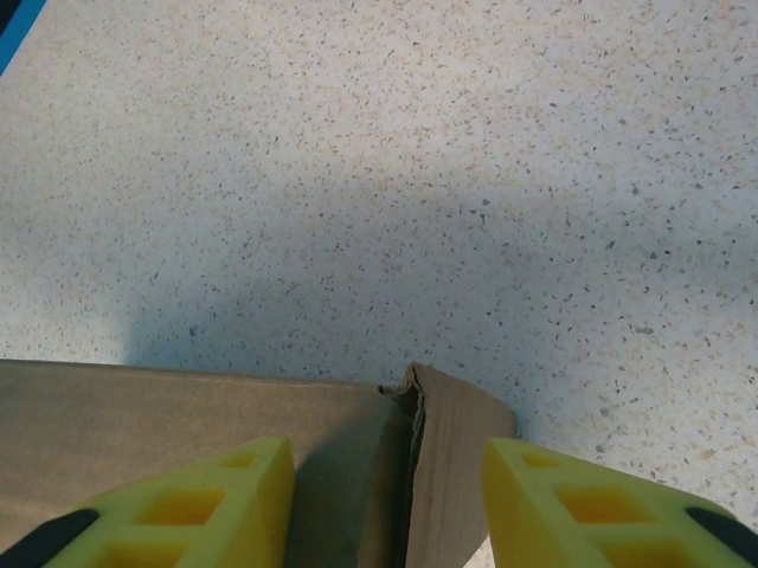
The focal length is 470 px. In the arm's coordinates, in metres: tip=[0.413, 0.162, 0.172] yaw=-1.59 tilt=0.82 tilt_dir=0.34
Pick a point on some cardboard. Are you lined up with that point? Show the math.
Cardboard: pixel (387, 456)
Where the gripper would land, going straight down: (387, 460)
Offset right in the picture ≈ 0.000 m
Offset up in the picture ≈ 0.001 m
Picture right, in the arm's axes = (cos(yaw), sin(yaw)) = (cos(-1.59), sin(-1.59)) = (-0.019, -1.000)
Picture up, in the arm's axes = (-sin(yaw), cos(yaw)) = (1.000, -0.019)
Move = offset right × picture right + offset up × picture up = 0.000 × (-0.019, -1.000) + 0.001 × (1.000, -0.019) = (0.001, 0.000) m
Target = tip + move = (0.413, 0.162) + (0.001, 0.000) = (0.414, 0.162) m
Length of the move = √(0.001² + 0.000²) = 0.001 m
Lined up (within 0.02 m)? 0.001 < 0.02, so yes
